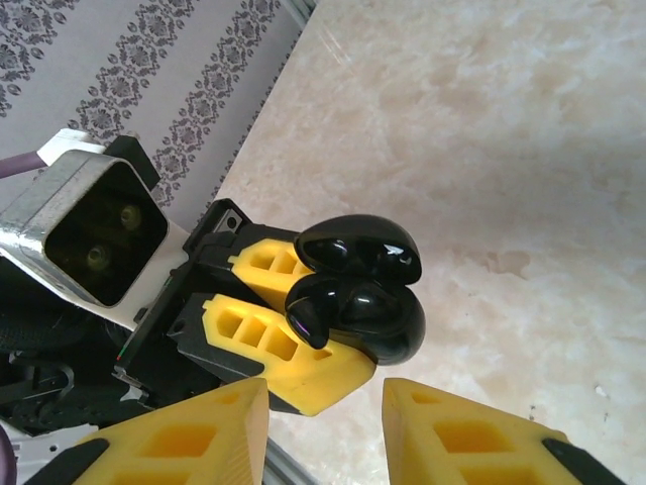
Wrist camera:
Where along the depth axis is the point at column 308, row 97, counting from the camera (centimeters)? 67.5 cm
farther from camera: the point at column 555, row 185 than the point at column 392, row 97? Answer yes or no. No
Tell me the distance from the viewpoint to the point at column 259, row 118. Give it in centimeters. 73.7 cm
